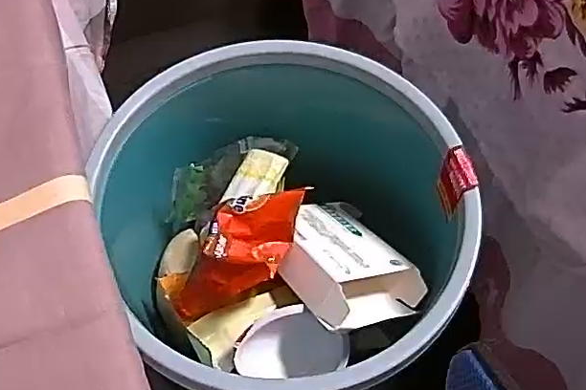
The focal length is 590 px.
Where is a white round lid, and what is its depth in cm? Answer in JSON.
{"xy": [289, 349], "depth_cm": 35.1}
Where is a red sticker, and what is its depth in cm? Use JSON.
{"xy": [458, 175], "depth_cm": 32.4}
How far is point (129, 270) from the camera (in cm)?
39.4
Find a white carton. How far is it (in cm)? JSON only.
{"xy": [347, 266], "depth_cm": 34.9}
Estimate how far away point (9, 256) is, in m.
0.265
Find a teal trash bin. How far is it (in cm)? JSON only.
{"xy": [284, 108], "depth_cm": 41.8}
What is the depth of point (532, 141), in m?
0.351
